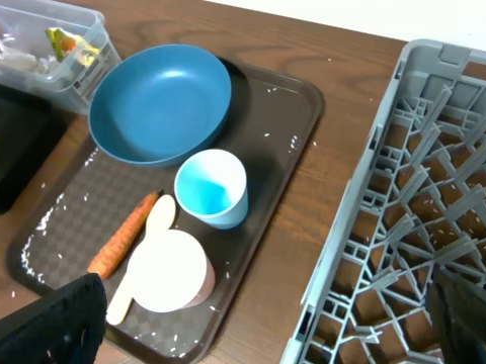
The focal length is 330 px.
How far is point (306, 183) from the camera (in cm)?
42.3
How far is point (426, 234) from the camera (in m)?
0.36
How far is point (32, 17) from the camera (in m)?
0.54
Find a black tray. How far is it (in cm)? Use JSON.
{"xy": [277, 102], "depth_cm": 47.8}
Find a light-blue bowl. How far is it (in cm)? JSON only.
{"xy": [160, 100], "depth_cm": 50.3}
